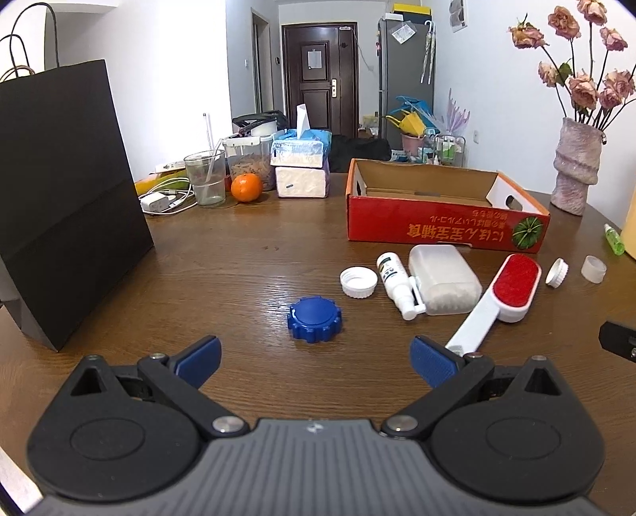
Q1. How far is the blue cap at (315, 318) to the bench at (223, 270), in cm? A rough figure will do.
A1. 17 centimeters

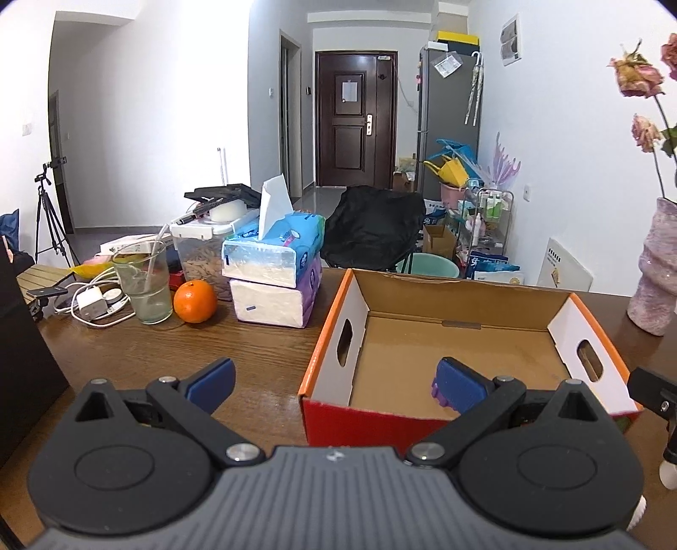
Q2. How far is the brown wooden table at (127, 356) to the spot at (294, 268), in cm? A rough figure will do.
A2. 26 centimeters

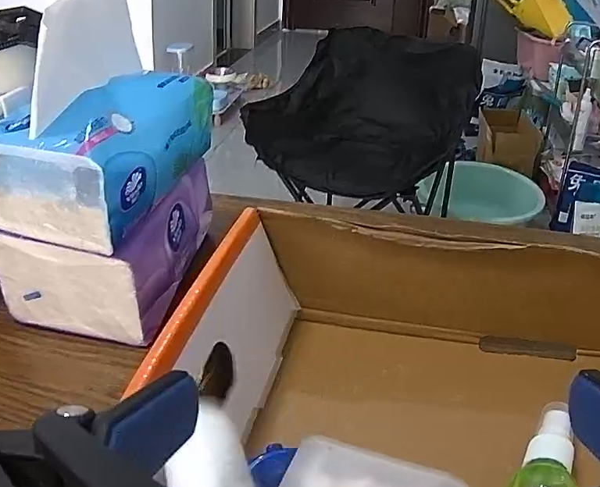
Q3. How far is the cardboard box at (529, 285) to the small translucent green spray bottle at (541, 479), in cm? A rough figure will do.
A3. 12 centimeters

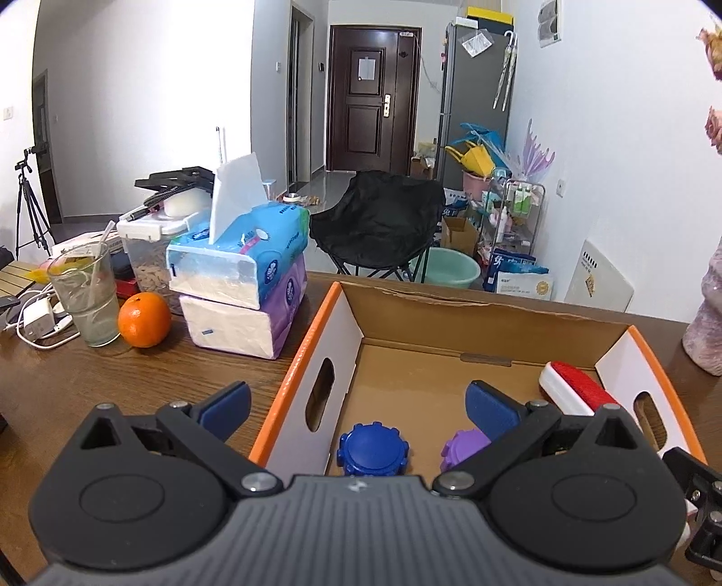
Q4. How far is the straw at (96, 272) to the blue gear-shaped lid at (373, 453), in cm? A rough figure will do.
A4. 35 centimeters

